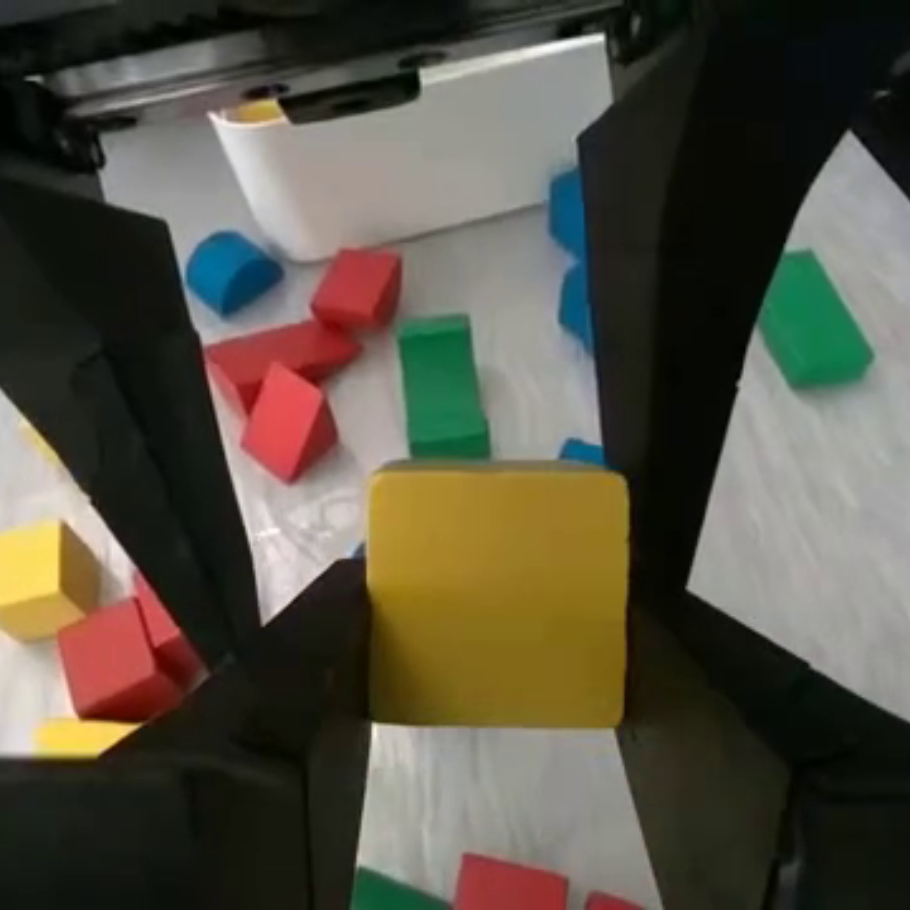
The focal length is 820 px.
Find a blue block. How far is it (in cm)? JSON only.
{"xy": [233, 269], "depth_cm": 37.3}
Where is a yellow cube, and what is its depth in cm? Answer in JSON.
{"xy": [496, 542], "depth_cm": 9.5}
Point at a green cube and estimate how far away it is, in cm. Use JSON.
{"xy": [817, 342], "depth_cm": 31.6}
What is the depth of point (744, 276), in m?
0.09
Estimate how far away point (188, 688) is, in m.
0.28
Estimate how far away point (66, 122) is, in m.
0.10
